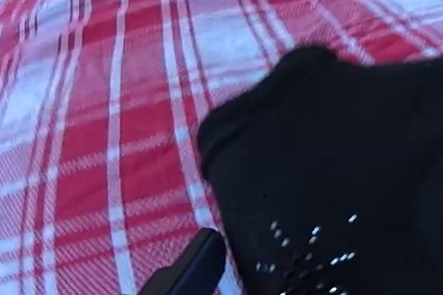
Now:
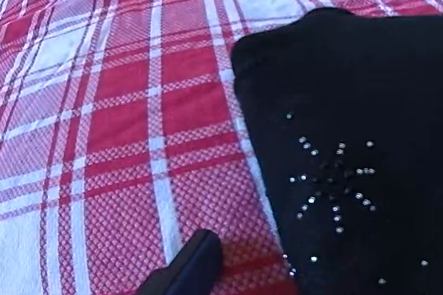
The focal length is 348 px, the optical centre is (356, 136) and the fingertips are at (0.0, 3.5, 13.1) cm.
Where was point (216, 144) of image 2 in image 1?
[172, 214]
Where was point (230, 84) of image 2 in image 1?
[186, 144]
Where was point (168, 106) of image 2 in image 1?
[127, 171]
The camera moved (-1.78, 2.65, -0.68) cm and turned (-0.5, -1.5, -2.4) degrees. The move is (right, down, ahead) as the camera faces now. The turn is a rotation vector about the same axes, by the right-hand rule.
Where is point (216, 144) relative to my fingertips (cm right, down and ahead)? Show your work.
In image 1: (172, 214)
Lens distortion: too large to triangulate
Estimated depth ~ 14.5 cm
Right of the camera ~ -6.2 cm
Down from the camera ~ 0.3 cm
From the fingertips = (right, down, depth) - fingertips = (-6.2, 0.3, 14.5) - (0.0, 3.5, 13.1) = (-6.2, -3.2, 1.4) cm
If I closed now, would that point be between the fingertips? no
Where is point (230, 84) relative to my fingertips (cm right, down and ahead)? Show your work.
In image 1: (186, 144)
Lens distortion: significant, but it mostly cancels in the depth
Without the rotation = (186, 144) rotated by (0.5, 1.5, 2.4) degrees = (197, 134)
Shift in y = 134 - 84 = 50 px
Pixels from centre = 134 - 136 = -2 px
Depth = (focal length * move down - pixels from centre * move ahead) / shift = (348 * 2.65 - (-2) * (-0.68)) / 50 = (922.2 - 1.36) / 50 = 920.84 / 50 = 18.4 cm
Right of the camera ~ -7.0 cm
Down from the camera ~ -2.9 cm
From the fingertips = (right, down, depth) - fingertips = (-7.0, -2.9, 18.4) - (0.0, 3.5, 13.1) = (-7.0, -6.4, 5.3) cm
If I closed now, would that point be between the fingertips? no
